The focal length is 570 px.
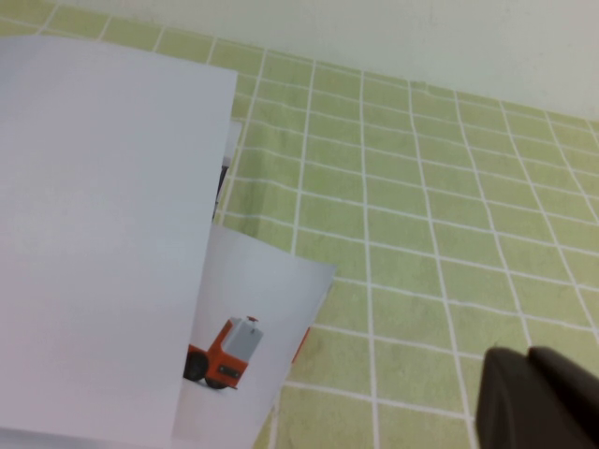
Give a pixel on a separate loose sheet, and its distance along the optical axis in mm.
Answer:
(257, 351), 286 mm

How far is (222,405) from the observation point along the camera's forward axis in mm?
259

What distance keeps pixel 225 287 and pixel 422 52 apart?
33.1 cm

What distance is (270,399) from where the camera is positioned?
0.267 m

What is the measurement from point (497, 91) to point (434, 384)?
0.354 metres

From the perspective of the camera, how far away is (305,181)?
40.0cm

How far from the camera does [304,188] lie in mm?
395

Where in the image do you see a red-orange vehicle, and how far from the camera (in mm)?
(223, 354), 278 mm

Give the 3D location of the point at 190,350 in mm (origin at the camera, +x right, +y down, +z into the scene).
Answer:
(-52, 55, 275)

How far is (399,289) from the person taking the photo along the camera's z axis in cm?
34.2

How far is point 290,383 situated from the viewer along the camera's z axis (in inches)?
10.91

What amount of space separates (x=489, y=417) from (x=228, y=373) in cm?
17.7

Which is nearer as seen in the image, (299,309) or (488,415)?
(488,415)

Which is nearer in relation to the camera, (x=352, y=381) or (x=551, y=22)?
(x=352, y=381)

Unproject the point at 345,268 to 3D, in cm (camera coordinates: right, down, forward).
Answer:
(3.0, 2.0, 34.5)

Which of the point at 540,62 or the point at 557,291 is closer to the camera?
the point at 557,291

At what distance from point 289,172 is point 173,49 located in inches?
7.08

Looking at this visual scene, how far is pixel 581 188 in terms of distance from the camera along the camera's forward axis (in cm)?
47.4

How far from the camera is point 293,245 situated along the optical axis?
350mm
